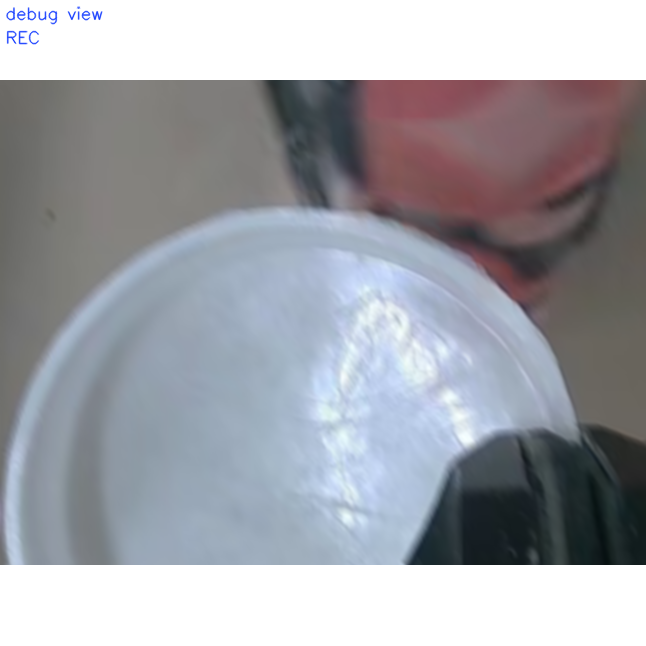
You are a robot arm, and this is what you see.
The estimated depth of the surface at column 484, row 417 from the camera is 4 in.
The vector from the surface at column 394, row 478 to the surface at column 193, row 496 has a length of 1 in.
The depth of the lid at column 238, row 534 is 4 in.
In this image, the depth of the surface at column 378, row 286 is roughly 4 in.
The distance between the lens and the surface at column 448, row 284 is 4 in.
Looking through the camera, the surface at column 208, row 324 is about 4 in away.
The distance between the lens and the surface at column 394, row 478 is 4 in.
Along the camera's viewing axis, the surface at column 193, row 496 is 4 in out.
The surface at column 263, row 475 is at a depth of 4 in.
